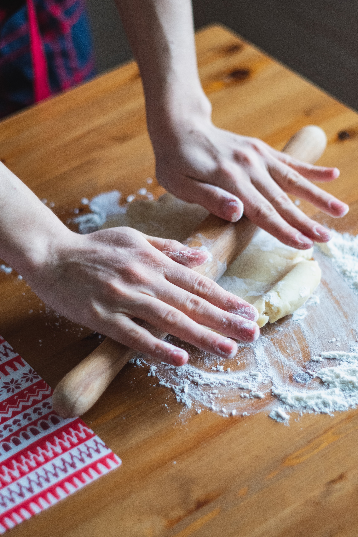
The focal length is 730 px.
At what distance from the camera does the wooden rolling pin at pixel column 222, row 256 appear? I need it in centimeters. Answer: about 62.4 cm
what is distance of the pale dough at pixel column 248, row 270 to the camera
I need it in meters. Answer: about 0.650 m
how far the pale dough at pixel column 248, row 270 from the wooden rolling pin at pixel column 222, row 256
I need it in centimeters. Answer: about 3.9 cm
